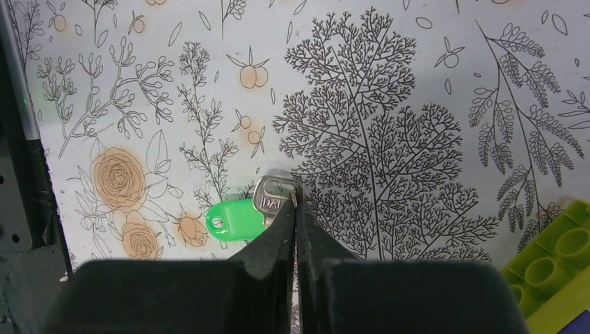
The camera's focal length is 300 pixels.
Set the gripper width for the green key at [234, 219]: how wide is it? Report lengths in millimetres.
21
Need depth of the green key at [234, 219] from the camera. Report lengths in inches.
6.2
